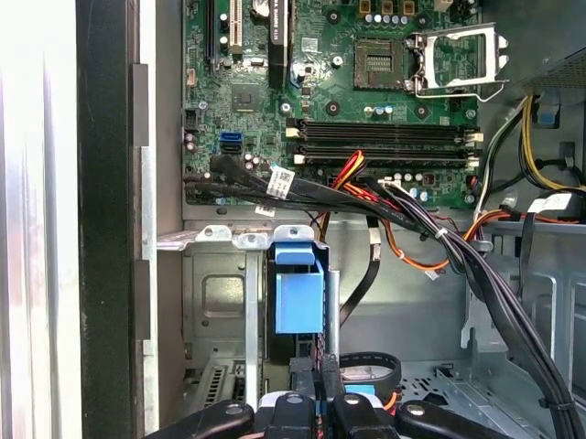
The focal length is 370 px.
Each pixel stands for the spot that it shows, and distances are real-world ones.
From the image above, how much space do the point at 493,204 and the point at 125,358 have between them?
311 millimetres

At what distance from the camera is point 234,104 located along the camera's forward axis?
291 millimetres

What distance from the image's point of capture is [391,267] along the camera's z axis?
0.323 meters

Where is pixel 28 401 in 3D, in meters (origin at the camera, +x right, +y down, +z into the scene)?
(-0.223, 0.152, 0.305)

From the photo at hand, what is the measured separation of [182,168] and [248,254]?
0.156 m

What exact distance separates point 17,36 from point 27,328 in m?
0.240

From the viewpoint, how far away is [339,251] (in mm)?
319

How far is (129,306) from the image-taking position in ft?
0.453

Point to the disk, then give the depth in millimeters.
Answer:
(299, 297), 158 millimeters

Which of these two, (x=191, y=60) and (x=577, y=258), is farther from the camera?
(x=191, y=60)

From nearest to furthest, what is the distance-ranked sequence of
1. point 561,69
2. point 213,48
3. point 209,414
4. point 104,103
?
1. point 209,414
2. point 104,103
3. point 561,69
4. point 213,48

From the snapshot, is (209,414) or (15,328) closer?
(209,414)

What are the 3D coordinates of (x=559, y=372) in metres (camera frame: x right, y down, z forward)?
(0.164, 0.091, 0.219)

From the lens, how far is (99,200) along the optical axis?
134 mm

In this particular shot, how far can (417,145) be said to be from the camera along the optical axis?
0.983ft

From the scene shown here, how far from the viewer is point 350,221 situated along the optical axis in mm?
316

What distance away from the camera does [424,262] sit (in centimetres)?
32.2

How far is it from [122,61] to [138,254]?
7.3 centimetres
